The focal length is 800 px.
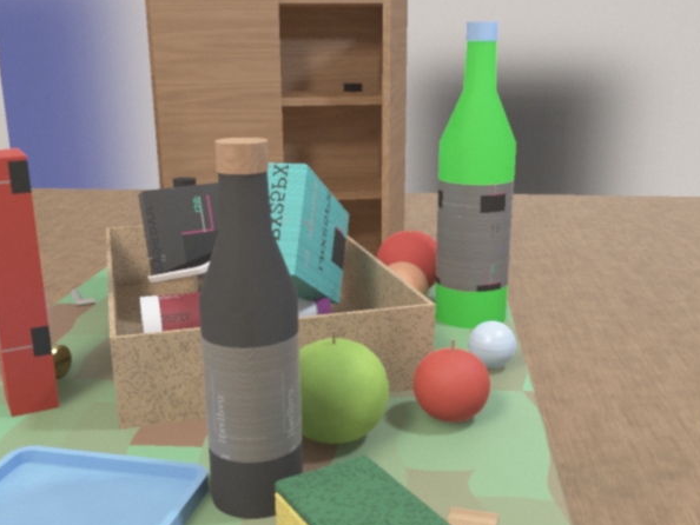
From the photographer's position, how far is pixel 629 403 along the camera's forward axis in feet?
7.32

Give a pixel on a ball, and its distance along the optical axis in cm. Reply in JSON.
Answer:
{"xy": [493, 344], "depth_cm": 69.6}

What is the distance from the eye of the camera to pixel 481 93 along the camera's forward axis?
0.78 m

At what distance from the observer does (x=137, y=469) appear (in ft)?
1.77

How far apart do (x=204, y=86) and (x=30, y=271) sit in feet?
3.78

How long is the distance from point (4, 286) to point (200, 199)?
268 millimetres

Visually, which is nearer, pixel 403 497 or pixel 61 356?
pixel 403 497

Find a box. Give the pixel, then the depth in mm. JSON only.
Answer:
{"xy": [14, 278], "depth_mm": 607}

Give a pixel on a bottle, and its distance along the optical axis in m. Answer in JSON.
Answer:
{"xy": [475, 194], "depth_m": 0.781}

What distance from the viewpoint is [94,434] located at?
0.60 meters

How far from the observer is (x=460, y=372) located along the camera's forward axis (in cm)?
59.3

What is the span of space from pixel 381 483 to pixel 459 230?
383 millimetres

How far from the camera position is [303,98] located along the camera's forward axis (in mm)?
1751

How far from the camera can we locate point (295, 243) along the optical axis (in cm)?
65.9

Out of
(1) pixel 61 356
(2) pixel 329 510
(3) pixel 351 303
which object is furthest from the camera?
(3) pixel 351 303

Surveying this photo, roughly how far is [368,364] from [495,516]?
0.16 meters

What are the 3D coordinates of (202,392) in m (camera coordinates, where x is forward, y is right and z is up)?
(0.621, -0.116, -0.102)

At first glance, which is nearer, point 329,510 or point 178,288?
point 329,510

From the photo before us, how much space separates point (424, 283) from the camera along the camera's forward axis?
84.5cm

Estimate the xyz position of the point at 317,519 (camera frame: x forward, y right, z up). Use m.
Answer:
(0.425, -0.018, -0.139)
